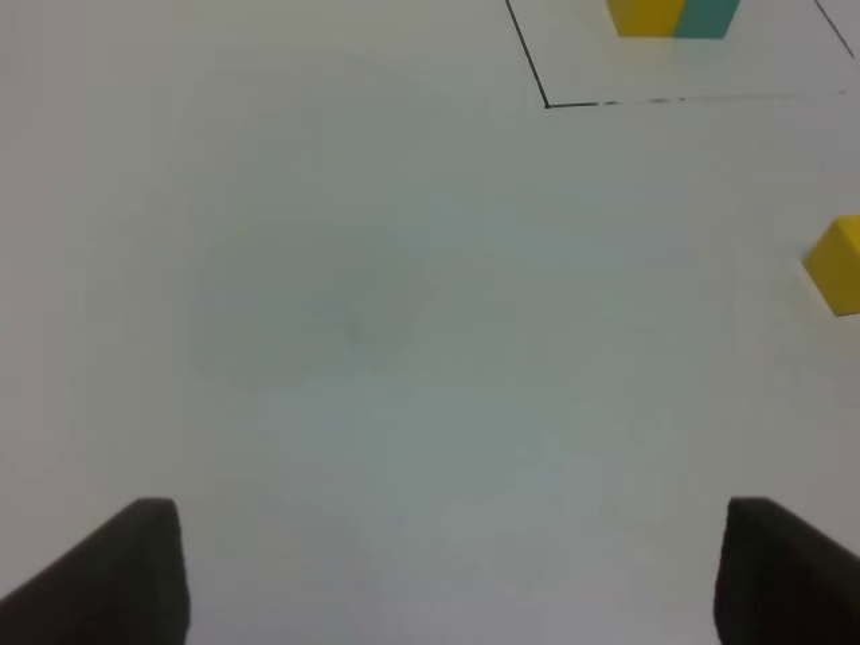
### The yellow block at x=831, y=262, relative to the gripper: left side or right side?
Right.

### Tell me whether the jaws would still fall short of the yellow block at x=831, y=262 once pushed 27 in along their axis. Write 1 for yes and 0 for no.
0

